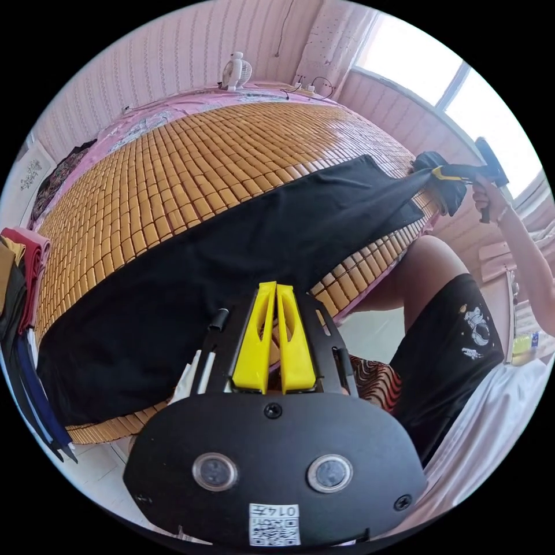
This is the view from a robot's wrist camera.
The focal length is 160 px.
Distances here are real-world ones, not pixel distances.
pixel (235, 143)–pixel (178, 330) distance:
16.5 inches
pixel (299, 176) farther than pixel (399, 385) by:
3.0 inches
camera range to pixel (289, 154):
11.8 inches
